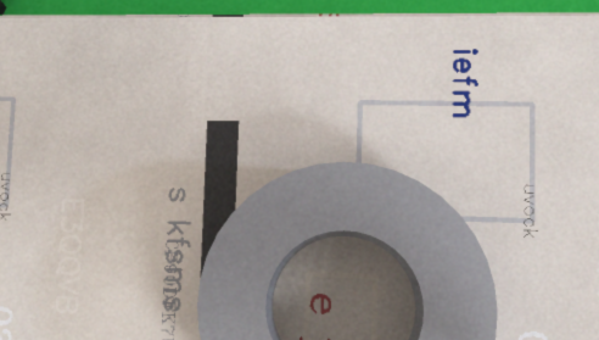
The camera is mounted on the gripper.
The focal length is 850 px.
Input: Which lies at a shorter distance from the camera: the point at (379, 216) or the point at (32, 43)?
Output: the point at (379, 216)
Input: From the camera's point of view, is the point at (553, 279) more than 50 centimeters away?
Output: no
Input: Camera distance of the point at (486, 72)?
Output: 20.0 centimeters
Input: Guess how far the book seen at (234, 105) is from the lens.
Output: 20.2 centimeters
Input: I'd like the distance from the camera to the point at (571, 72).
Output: 19.9 centimeters
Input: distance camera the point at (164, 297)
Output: 19.6 centimeters
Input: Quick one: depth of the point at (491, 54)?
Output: 20.0 centimeters
